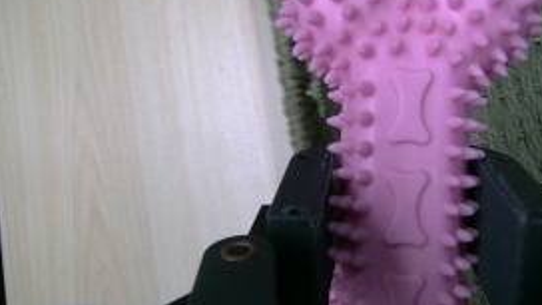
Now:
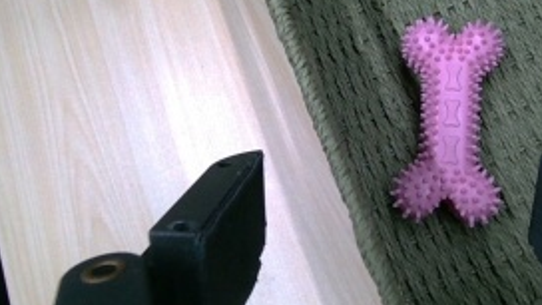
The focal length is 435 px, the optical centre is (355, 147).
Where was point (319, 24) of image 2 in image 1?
hidden
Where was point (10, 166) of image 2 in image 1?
[19, 138]
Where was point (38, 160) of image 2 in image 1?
[46, 137]
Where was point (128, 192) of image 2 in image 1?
[129, 189]
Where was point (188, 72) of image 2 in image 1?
[205, 72]
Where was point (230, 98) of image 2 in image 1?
[245, 109]
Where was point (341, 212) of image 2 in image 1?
hidden
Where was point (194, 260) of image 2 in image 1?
on the gripper
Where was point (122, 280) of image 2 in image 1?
on the gripper
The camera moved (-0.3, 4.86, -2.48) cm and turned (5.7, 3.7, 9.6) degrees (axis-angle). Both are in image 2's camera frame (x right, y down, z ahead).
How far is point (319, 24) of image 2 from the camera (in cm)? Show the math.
In image 1: hidden, so can't triangulate
Depth ≈ 28.8 cm
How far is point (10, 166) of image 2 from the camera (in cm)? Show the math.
In image 1: (19, 138)
Lens distortion: small
Corrected for the turn = (19, 138) rotated by (-5.7, -3.7, -9.6) degrees = (-25, 244)
Parallax in y = 244 - 166 = 78 px
Pixels from centre = 244 - 147 = 97 px
Depth = (focal length · move down - pixels from centre · move ahead) / parallax = (435 · 4.86 - 97 · (-2.48)) / 78 = (2114.1 - (-240.56)) / 78 = 2354.66 / 78 = 30.2 cm
